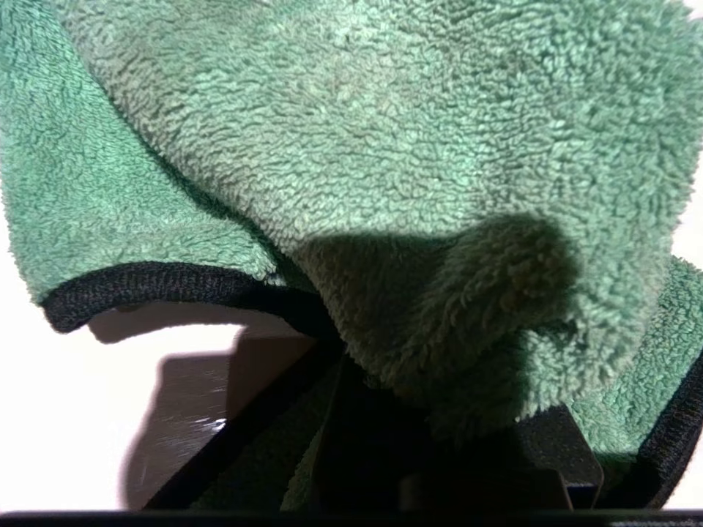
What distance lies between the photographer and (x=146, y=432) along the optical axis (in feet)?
0.35

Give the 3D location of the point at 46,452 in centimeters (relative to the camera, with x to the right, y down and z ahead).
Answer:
(-6.3, 4.0, 10.3)

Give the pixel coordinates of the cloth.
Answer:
(396, 147)

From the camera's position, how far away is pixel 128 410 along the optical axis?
0.349 ft

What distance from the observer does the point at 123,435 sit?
4.17 inches

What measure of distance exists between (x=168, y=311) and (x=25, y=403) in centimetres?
3.3

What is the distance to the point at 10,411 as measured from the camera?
0.10 metres

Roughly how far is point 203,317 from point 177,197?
0.03 m

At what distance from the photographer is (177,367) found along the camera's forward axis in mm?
109

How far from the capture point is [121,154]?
115 mm

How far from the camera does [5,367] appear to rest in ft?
0.34

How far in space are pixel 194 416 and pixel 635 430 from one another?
0.343ft

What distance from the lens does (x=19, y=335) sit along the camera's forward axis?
104 millimetres

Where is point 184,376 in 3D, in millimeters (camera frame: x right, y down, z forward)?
(-37, 25, 109)

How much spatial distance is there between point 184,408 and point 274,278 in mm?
35
